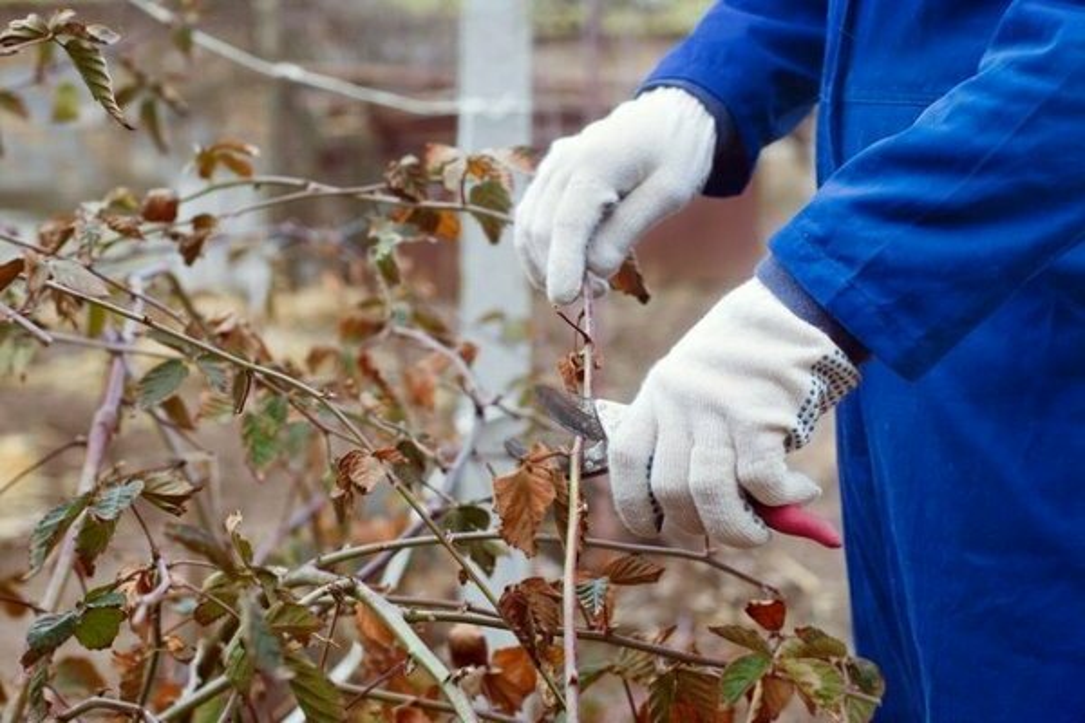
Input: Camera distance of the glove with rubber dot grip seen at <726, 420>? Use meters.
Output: Maybe 1.526 m.
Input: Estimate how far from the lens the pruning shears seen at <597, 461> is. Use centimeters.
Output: The depth is 161.9 cm.
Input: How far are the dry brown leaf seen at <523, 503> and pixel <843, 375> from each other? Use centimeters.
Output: About 20.1 cm apart.
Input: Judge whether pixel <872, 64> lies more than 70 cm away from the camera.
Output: yes
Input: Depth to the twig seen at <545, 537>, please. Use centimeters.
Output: 173.9 cm from the camera.
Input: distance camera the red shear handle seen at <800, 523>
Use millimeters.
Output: Roughly 1549 mm.
